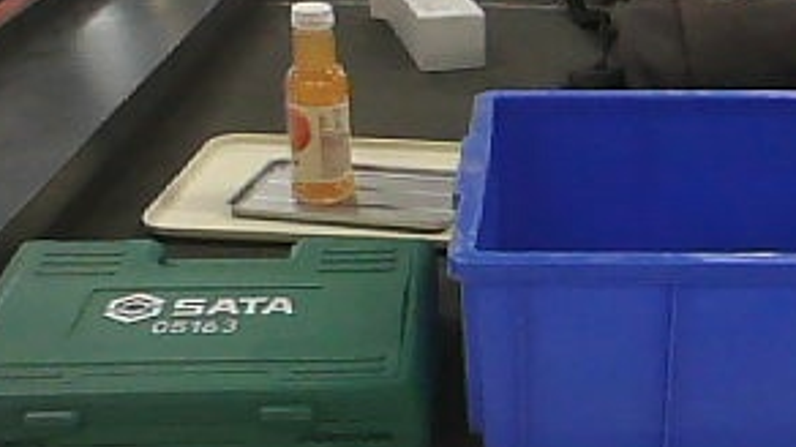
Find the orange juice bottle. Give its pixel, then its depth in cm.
(317, 107), 132.2 cm
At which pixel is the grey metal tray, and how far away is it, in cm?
(421, 200), 138.4 cm
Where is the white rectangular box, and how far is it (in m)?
(440, 28), 1.766 m
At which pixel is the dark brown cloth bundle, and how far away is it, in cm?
(701, 34), 157.3 cm
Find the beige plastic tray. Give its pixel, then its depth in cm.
(203, 200), 138.0 cm
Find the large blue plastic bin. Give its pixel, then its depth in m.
(685, 284), 0.864 m
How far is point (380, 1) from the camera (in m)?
1.987
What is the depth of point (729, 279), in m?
0.858
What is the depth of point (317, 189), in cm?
135.6
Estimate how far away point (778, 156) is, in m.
1.176
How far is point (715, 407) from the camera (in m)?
0.911
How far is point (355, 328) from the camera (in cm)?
99.0
